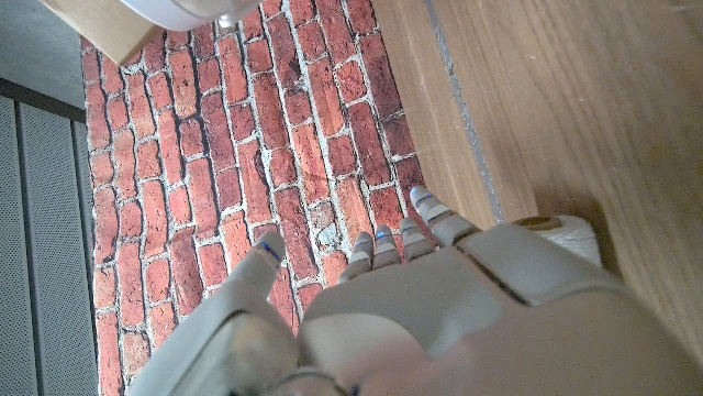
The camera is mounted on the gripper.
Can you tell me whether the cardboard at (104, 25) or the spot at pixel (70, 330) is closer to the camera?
the cardboard at (104, 25)
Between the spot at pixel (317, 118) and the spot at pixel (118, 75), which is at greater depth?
the spot at pixel (118, 75)
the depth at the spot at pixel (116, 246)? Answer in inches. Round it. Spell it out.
twenty-four inches
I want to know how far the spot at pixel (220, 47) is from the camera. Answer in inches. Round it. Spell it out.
twenty-five inches
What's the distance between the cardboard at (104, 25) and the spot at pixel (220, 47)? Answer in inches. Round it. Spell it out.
twenty-three inches
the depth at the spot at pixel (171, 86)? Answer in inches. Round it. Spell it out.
twenty-five inches
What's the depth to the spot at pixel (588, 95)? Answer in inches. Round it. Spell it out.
five inches
